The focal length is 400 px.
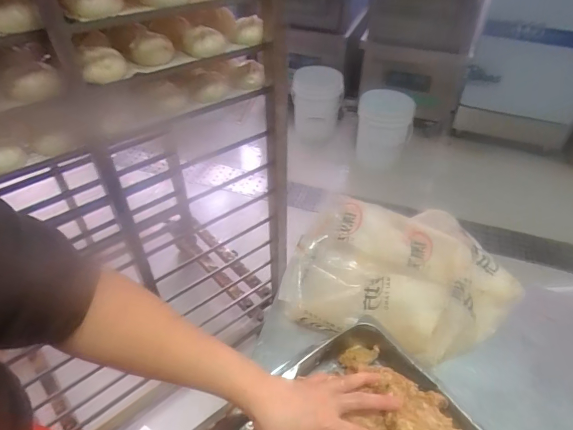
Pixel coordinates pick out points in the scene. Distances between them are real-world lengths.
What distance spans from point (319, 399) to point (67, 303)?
25.7 cm

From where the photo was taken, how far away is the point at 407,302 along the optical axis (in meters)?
0.611

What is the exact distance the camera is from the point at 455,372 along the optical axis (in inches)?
23.55

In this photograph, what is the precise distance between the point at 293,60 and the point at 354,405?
8.799ft

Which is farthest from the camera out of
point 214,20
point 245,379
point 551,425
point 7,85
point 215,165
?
point 215,165

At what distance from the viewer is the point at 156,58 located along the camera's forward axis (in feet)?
2.517

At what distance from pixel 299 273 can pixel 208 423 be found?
0.932ft

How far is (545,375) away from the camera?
1.861 ft

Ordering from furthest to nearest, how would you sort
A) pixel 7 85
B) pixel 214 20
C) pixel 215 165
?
1. pixel 215 165
2. pixel 214 20
3. pixel 7 85

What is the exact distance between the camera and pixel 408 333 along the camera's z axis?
590mm

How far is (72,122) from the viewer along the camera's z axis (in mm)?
667

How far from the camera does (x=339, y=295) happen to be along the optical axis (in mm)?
632

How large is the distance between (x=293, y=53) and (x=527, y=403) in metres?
2.571

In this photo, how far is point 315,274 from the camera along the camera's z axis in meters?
0.708

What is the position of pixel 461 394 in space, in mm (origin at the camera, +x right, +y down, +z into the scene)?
(262, 268, 578)

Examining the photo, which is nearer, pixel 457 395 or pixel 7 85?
pixel 457 395

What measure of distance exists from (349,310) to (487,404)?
0.239 metres

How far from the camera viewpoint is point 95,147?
2.266ft

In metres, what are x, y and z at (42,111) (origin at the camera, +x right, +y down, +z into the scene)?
(-0.385, -0.163, 0.660)

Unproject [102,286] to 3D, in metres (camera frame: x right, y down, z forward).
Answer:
(-0.157, 0.062, 0.355)

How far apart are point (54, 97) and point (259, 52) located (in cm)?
42.8

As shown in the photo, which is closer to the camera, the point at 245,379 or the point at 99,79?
the point at 245,379

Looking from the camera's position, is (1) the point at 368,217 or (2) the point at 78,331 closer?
(2) the point at 78,331
